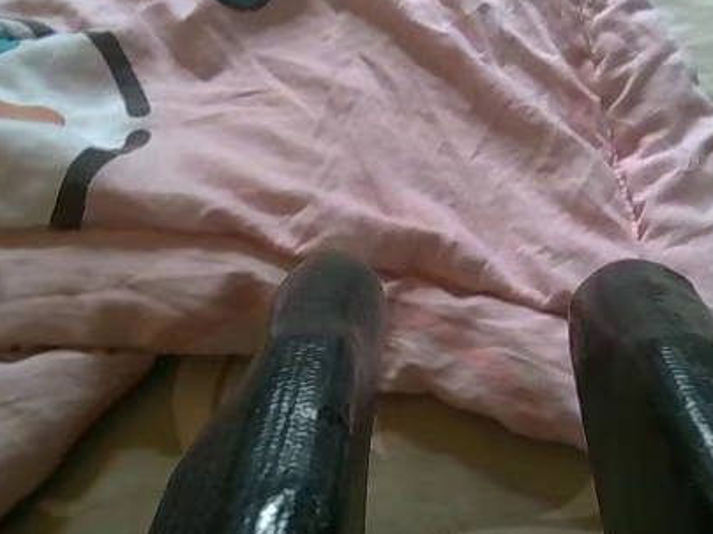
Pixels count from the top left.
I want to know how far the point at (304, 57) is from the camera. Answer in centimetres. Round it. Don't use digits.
Twenty-seven centimetres

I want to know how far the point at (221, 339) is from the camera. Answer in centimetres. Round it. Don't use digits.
Twenty-two centimetres

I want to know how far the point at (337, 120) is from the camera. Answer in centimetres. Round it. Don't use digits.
Twenty-five centimetres

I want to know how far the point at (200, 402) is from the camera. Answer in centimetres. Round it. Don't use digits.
Twenty-three centimetres

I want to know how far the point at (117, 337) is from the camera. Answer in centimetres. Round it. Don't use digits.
Twenty-two centimetres

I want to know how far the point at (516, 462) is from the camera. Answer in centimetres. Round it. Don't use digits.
Twenty centimetres

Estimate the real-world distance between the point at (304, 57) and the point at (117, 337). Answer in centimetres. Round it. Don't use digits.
Twelve centimetres

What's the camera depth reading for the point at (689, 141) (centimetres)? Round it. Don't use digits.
Twenty-three centimetres

